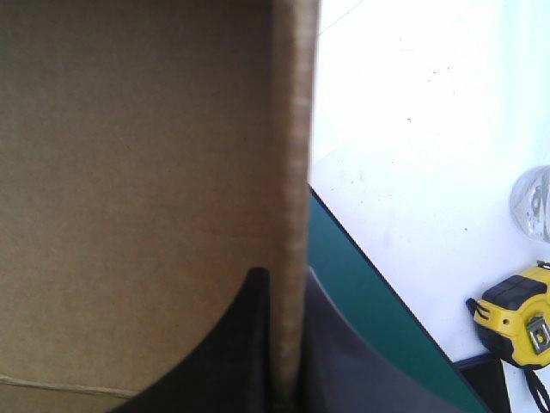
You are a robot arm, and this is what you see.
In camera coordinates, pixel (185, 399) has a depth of 6.1 cm.
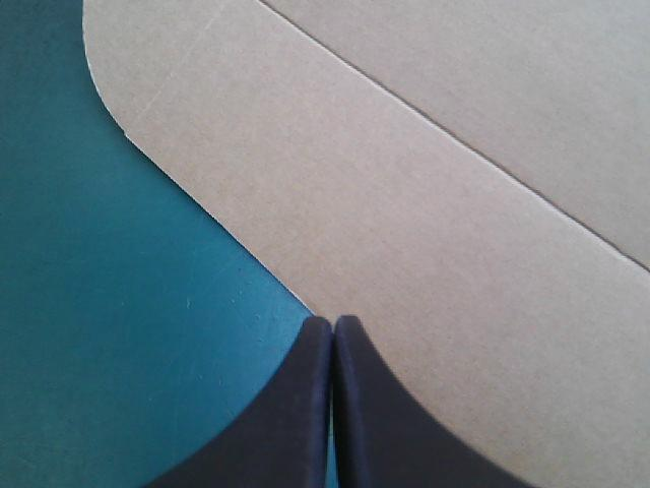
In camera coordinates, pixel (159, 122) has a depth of 27.1 cm.
